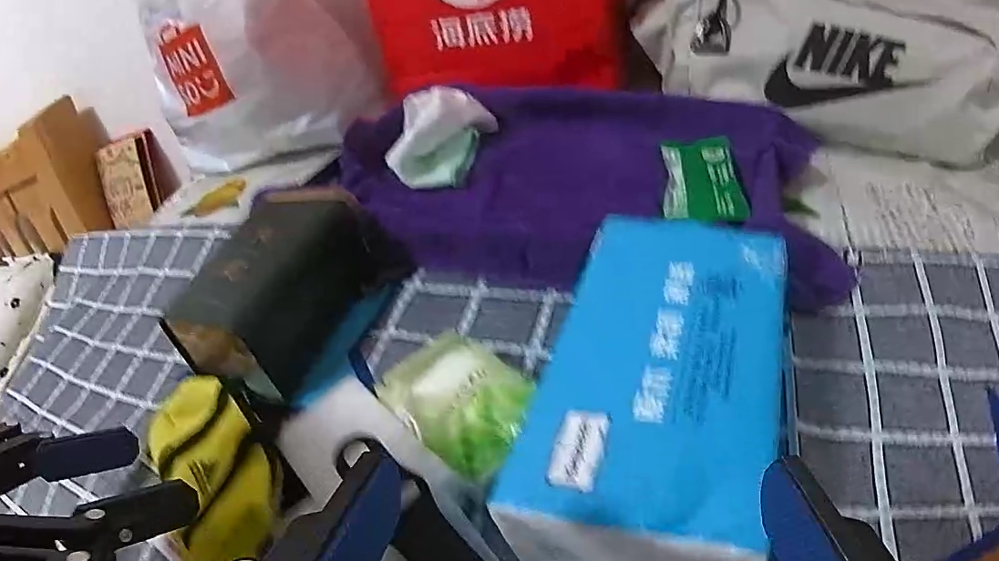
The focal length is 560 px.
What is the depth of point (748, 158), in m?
0.370
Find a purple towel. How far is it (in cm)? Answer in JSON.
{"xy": [566, 159], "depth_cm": 42.4}
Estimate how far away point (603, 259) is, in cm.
24.5
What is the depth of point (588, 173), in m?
0.404
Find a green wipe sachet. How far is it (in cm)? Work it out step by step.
Pixel: (703, 188)
Edge pixels: (668, 181), (738, 179)
Size in the image = sqrt((738 - 668)**2 + (181 - 179)**2) = 70 px
True size ~ 4.9 cm
Depth = focal length * true size / size in the image = 560 * 4.9 / 70 = 39.2 cm
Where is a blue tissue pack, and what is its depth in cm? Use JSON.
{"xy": [626, 488], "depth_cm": 16.2}
